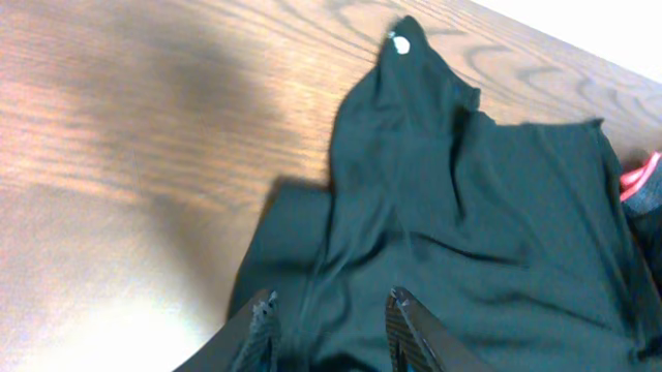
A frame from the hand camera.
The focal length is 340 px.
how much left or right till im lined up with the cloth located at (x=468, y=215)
162 mm right
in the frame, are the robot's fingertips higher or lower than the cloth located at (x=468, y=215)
lower
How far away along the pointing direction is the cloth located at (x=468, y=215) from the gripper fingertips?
~277 mm
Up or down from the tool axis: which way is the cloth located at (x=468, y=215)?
down
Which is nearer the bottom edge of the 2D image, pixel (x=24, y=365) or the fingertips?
pixel (x=24, y=365)
